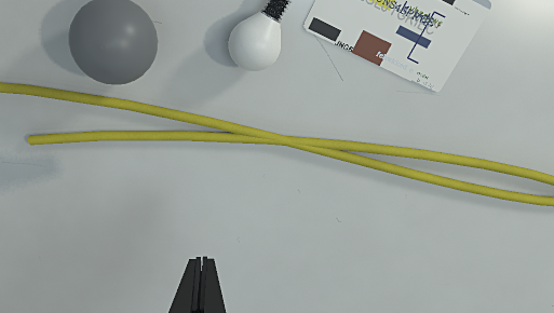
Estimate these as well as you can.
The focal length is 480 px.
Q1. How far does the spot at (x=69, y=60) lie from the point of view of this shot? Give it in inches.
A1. 9.9 inches

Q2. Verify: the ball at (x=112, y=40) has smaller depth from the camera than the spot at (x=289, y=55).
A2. Yes

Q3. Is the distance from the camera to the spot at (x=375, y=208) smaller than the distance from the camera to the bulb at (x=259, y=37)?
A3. No

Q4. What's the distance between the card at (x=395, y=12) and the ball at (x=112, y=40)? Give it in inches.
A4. 5.8 inches

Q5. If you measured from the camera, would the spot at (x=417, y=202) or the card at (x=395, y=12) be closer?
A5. The card at (x=395, y=12)

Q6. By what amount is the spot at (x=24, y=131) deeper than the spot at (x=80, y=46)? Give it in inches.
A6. 2.0 inches

